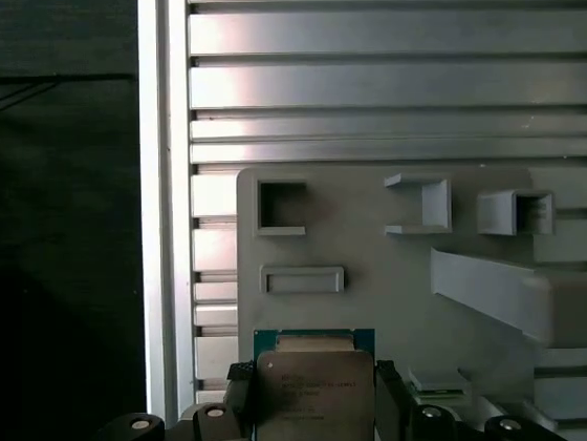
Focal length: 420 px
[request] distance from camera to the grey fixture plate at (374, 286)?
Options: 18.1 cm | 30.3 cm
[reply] 30.3 cm
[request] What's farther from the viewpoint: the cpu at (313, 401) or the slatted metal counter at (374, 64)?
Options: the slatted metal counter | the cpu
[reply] the slatted metal counter
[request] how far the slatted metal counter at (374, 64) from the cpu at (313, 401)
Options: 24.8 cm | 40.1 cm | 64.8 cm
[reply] 24.8 cm
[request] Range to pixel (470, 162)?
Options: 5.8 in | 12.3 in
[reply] 12.3 in
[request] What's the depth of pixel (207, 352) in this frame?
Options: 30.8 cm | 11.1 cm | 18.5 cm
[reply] 30.8 cm
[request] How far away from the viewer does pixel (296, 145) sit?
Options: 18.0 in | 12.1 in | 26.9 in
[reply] 12.1 in
